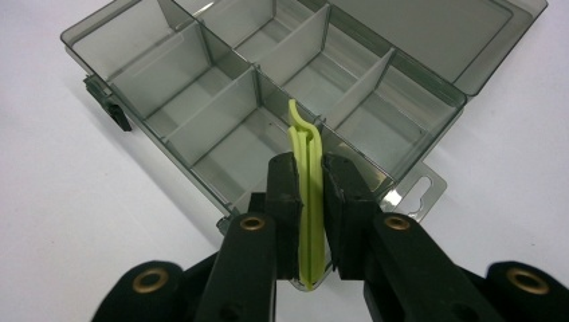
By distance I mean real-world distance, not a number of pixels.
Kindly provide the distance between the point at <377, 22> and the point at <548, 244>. 182 mm
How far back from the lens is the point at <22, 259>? 163 mm
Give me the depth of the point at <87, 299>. 156 mm
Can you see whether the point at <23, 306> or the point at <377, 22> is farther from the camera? the point at <377, 22>
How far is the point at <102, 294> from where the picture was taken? 157 mm
